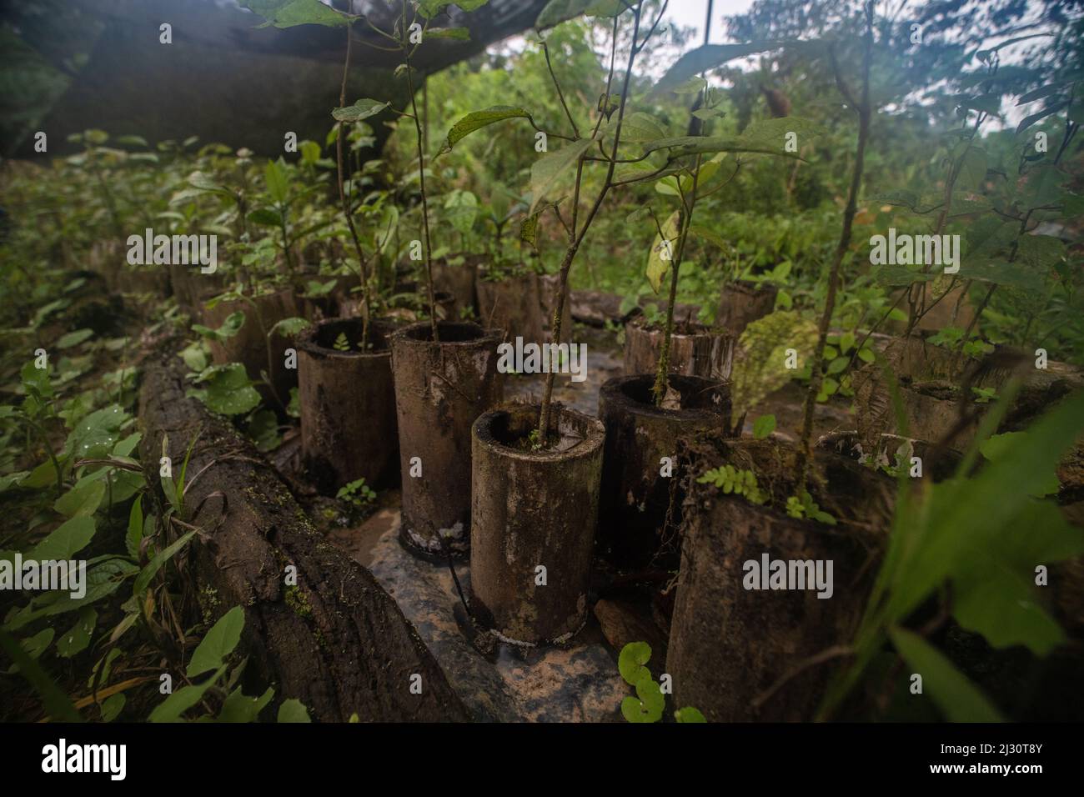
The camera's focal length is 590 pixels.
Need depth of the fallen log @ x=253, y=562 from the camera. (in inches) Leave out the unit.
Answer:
21.8
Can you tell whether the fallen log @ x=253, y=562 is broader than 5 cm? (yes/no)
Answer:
Yes
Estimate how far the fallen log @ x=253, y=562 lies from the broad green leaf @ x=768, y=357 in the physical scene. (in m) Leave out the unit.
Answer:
0.492
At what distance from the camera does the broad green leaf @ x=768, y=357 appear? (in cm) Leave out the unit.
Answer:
47.4
